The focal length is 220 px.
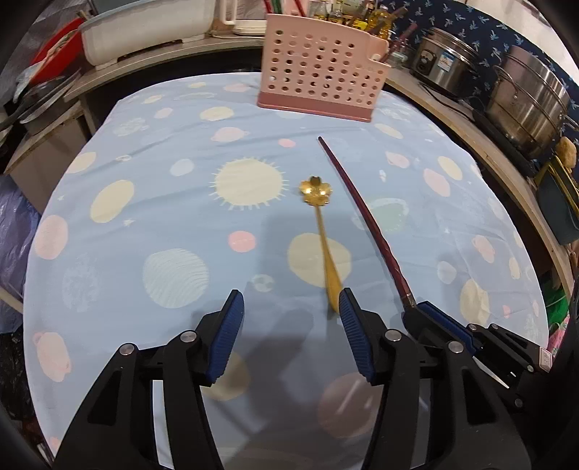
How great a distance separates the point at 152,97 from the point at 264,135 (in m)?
0.268

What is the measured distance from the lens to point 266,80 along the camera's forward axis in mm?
256

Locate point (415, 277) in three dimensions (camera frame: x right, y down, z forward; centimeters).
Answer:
(10.5, 3.6, 16.3)

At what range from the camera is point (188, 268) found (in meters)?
0.142

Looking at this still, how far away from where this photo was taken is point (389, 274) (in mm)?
162

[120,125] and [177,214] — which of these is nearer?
[177,214]

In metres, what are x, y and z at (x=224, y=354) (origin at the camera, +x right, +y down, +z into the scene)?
(-0.028, 0.050, 0.081)

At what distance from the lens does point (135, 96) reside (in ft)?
0.995

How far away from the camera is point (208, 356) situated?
70 mm

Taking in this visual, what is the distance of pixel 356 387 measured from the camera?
113 millimetres

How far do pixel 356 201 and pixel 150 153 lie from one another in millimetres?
227

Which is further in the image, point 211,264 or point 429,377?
point 211,264

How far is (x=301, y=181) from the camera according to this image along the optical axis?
0.205 metres

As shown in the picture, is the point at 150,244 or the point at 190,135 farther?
the point at 190,135

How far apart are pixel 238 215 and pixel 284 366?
11.6cm

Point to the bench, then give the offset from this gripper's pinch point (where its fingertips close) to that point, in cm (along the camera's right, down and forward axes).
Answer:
(109,253), offset (-14.5, -2.0, 0.5)

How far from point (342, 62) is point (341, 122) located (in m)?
0.094

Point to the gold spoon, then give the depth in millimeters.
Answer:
[320,231], 176 millimeters

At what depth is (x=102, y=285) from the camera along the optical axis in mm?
120
